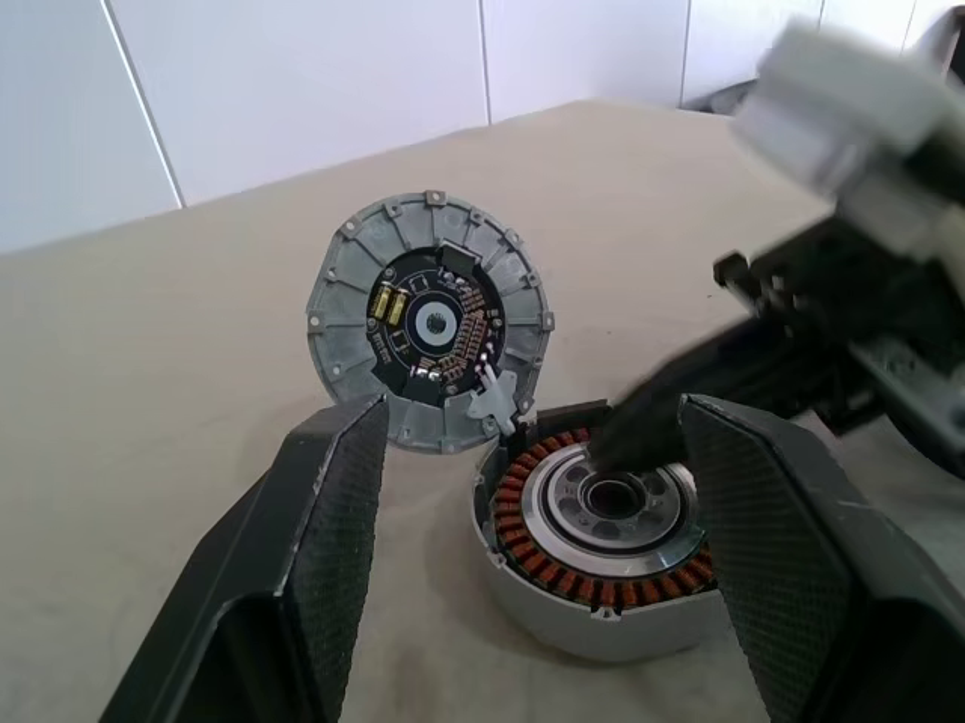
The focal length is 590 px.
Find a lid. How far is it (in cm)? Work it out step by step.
Position in the image: (430, 317)
Edge pixels: (318, 280), (541, 364)
Span in the image = √((541 − 318)² + (364 − 280)²) = 238 px
Actual span ≈ 7.5 cm
Distance from the camera = focal length × actual span / span in the image = 590 × 7.5 / 238 = 18.6 cm
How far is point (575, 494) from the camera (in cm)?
17.1
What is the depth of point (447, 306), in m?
0.186
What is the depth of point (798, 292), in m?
0.151
